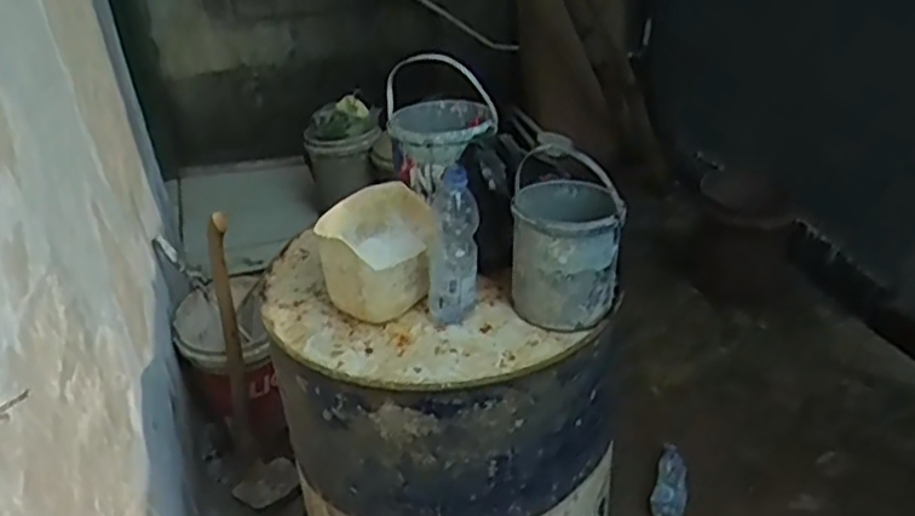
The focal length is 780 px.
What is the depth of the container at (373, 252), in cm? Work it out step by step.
Opposite edges: (373, 185), (373, 323)
Real size ≈ 20.9 cm
Size in the image = 323 − 185 = 138 px
Depth = focal length × real size ÷ size in the image = 780 × 20.9 ÷ 138 = 118.1 cm
